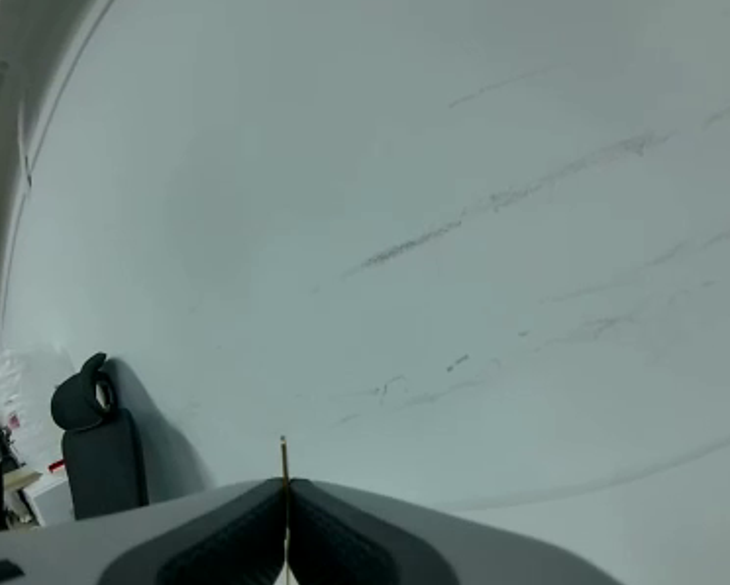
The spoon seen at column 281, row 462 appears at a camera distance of 0.394 m.
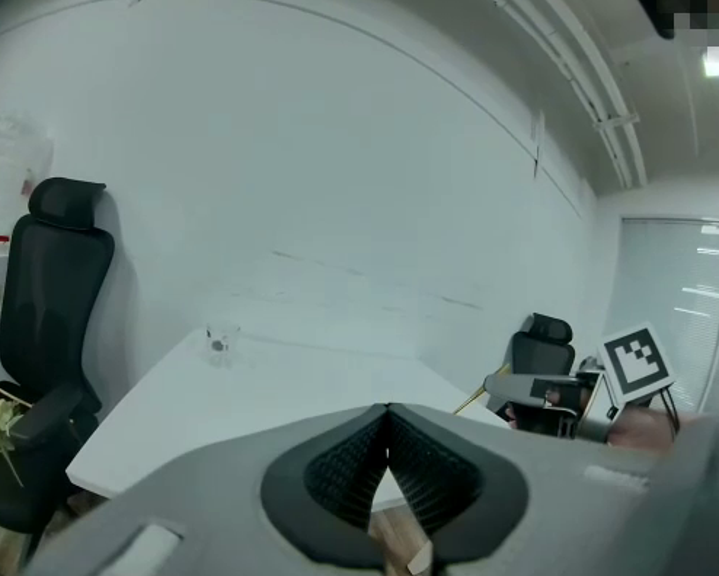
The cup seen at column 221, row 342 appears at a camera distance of 0.531 m.
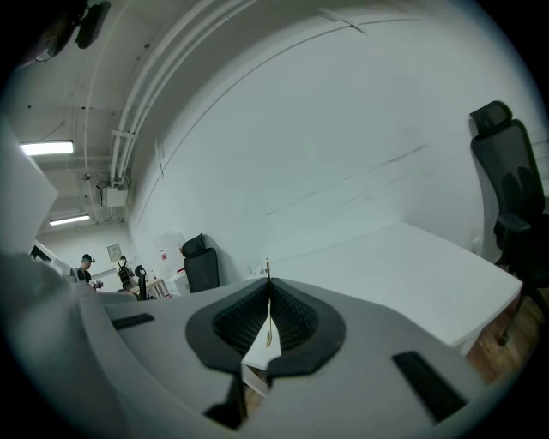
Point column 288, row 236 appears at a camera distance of 0.776 m.
